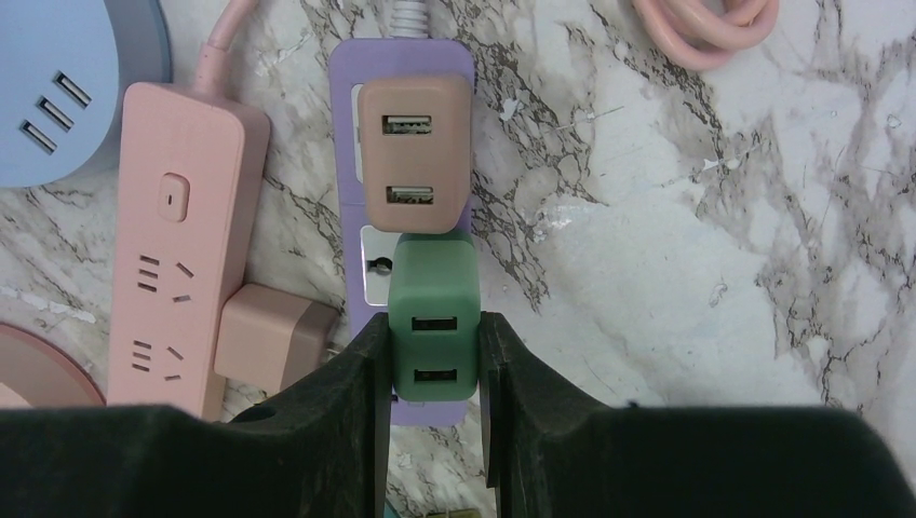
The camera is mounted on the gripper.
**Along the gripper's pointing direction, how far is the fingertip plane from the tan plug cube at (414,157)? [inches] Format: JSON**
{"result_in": 0.6}

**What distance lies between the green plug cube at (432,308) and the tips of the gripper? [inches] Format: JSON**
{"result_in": 0.9}

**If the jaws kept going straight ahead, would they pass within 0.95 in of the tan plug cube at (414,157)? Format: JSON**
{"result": false}

